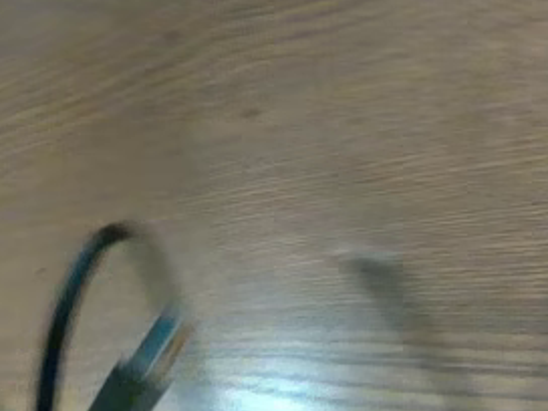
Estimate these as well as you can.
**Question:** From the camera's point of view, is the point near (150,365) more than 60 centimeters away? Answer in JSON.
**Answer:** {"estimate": false}

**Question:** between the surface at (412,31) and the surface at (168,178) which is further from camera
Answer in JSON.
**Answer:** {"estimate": "surface at (168,178)"}

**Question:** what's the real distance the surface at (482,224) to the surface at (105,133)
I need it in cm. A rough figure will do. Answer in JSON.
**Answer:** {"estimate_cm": 22}

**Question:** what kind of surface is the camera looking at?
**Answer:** a wood-grain surface

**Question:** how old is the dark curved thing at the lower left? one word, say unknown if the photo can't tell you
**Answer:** Unknown

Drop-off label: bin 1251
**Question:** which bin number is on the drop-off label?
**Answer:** The drop-off label says bin 1251.

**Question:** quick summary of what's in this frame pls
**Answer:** A blurry view of a brownish wood-grain surface with a dark, curved, cable-like object at the lower left, a faint dark smudge to the right and a bright glare at the bottom.

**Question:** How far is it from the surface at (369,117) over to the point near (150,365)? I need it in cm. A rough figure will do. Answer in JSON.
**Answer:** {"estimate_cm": 21}

